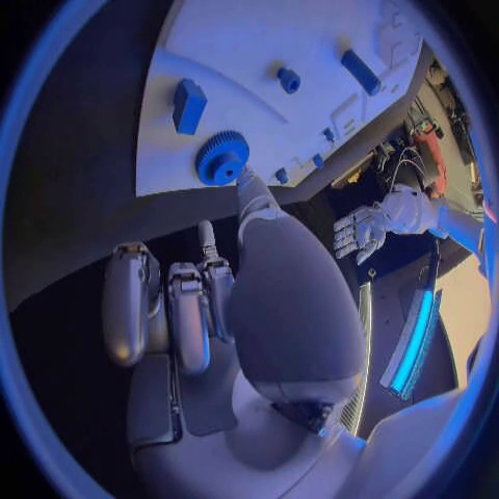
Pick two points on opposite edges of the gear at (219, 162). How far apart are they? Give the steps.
True size ~ 5.7 cm
Edge pixels: (201, 181), (243, 138)
Apparent size = sqrt((243 - 201)**2 + (181 - 138)**2) = 60 px
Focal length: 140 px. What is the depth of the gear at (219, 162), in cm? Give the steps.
Depth = focal length * true size / apparent size = 140 * 5.7 / 60 = 13.3 cm
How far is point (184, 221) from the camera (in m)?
0.236
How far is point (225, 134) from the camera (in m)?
0.114
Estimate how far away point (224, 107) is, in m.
0.090
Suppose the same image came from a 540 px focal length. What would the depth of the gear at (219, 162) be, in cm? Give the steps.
Depth = focal length * true size / apparent size = 540 * 5.7 / 60 = 51.3 cm
